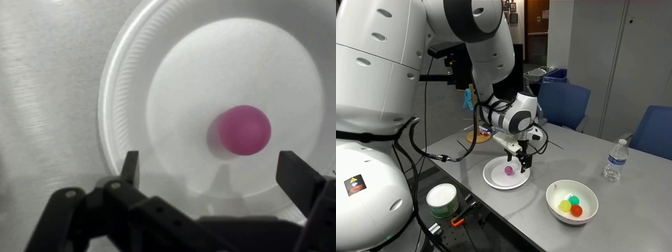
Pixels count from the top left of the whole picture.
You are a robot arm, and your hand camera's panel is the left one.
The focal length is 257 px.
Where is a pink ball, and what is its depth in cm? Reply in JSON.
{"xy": [244, 130], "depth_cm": 18.0}
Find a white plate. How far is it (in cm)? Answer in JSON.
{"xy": [198, 67], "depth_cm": 20.5}
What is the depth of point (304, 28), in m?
0.198
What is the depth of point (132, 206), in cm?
9.5
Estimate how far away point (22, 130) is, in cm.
20.8
